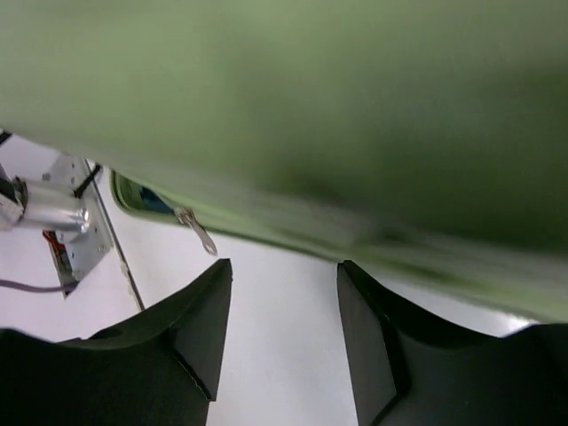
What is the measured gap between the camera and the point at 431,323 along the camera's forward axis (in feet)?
0.265

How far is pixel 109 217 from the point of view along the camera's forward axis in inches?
18.37

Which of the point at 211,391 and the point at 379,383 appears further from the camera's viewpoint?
the point at 211,391

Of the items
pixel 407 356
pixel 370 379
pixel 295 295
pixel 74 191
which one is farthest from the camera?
pixel 74 191

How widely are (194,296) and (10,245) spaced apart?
66.2cm

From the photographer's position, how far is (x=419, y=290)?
0.892 ft

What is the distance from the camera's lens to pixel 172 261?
0.402 meters

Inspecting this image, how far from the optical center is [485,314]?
0.249 metres

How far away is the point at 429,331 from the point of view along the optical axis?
0.074 meters

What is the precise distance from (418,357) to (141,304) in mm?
420

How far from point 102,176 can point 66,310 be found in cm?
19.8

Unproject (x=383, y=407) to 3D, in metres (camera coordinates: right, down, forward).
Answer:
(0.022, 0.045, 0.082)

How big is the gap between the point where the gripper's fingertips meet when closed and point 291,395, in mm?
216

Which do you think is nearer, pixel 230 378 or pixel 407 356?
pixel 407 356

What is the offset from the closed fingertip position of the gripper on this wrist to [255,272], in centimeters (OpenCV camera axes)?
(-3.2, 3.3, 19.8)

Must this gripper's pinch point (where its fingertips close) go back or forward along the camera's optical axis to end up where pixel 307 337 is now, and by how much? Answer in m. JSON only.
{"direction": "forward", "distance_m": 0.164}

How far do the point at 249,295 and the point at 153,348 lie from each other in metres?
0.289

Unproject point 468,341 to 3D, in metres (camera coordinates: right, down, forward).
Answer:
(0.033, 0.023, 0.064)

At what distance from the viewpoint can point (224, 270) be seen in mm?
132

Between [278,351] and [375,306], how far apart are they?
0.839 ft

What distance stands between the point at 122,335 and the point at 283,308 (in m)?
0.264

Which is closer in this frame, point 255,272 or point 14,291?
point 255,272

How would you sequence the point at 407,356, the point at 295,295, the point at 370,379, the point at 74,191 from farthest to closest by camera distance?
the point at 74,191 → the point at 295,295 → the point at 370,379 → the point at 407,356

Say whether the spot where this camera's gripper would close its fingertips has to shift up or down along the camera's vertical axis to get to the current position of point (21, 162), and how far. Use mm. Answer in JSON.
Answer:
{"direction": "up", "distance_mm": 116}

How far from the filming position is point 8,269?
0.583m

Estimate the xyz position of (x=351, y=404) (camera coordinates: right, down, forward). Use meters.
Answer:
(0.050, 0.155, 0.288)

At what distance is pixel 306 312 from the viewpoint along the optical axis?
316 mm
